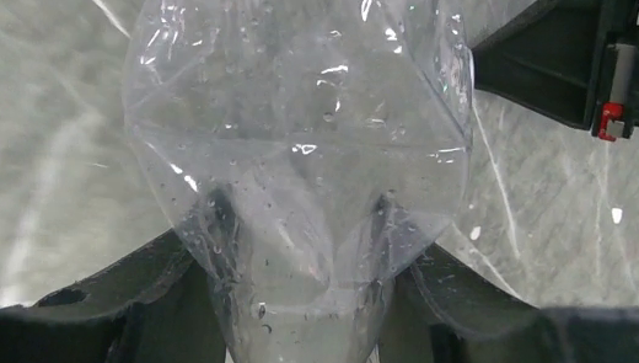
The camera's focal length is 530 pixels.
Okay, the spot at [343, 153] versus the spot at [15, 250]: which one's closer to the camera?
spot at [343, 153]

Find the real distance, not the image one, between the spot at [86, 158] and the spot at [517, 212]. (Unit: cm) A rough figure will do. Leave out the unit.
24

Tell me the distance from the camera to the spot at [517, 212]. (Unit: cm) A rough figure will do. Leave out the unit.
32

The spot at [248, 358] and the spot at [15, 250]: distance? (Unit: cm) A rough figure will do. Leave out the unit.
17

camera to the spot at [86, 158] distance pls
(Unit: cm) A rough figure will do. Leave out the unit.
25

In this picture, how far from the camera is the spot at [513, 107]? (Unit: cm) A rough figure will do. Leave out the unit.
32

